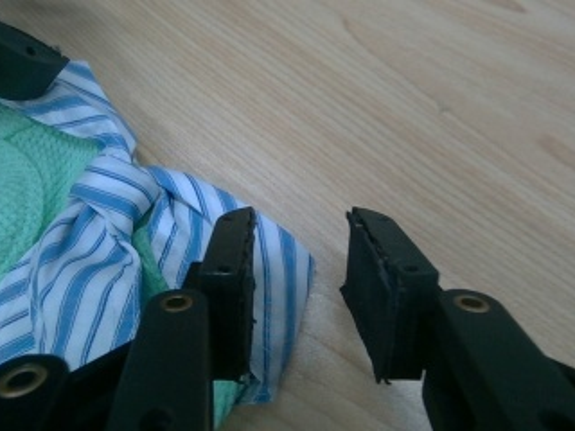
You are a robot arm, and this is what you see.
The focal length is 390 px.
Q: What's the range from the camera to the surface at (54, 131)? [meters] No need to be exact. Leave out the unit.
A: 0.12
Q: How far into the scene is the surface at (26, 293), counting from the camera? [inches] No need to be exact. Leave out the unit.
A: 4
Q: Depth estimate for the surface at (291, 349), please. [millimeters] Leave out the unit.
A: 116
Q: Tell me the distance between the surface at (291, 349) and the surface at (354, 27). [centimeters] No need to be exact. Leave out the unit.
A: 13
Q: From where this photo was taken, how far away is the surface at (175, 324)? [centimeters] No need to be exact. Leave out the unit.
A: 6
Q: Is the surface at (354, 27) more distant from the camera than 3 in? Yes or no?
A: yes
